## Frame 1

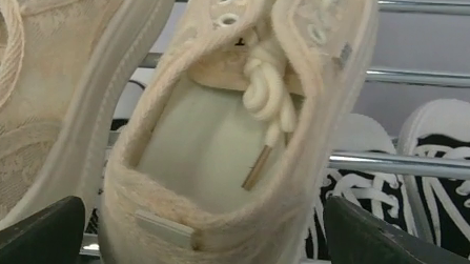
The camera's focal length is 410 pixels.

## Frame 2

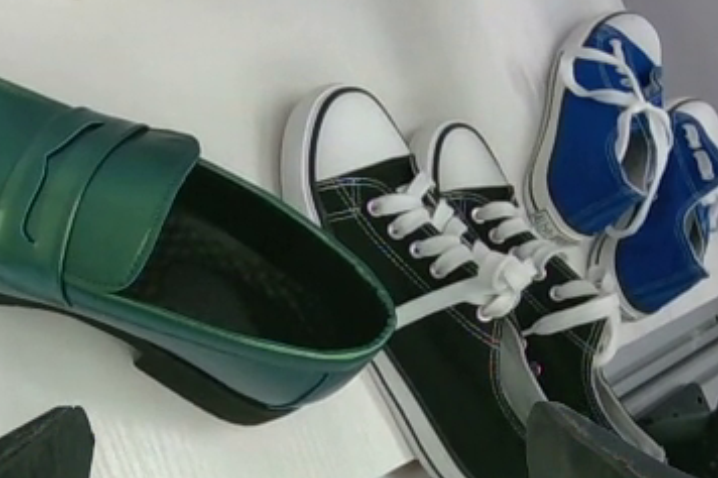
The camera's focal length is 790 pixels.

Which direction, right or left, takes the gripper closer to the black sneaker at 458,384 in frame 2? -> right
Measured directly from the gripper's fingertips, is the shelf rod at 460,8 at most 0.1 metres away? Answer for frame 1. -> no
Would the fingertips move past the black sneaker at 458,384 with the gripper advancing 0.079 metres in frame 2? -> no
